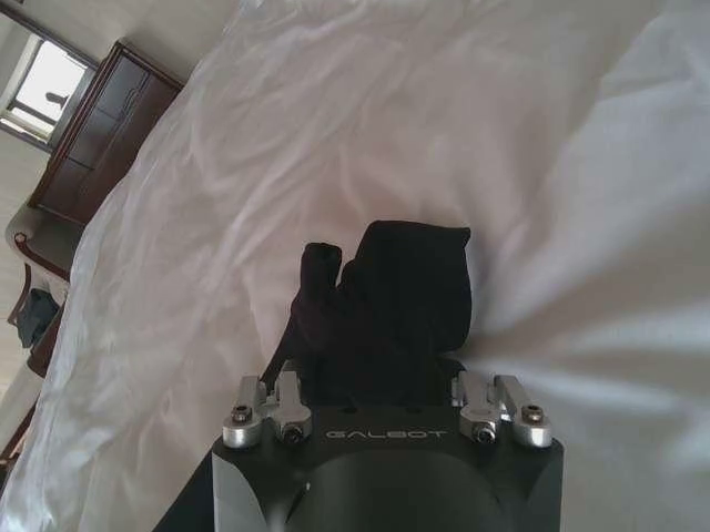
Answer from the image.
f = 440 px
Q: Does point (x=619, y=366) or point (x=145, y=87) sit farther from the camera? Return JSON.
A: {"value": "point (x=145, y=87)"}
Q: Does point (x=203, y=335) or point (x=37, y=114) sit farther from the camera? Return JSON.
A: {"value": "point (x=37, y=114)"}
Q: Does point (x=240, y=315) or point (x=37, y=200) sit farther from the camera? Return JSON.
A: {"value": "point (x=37, y=200)"}
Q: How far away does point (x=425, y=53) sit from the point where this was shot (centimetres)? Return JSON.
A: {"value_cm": 29.9}
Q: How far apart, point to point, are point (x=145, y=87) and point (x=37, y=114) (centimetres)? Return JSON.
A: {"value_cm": 83.5}
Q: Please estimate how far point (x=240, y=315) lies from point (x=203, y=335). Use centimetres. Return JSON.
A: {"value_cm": 6.6}
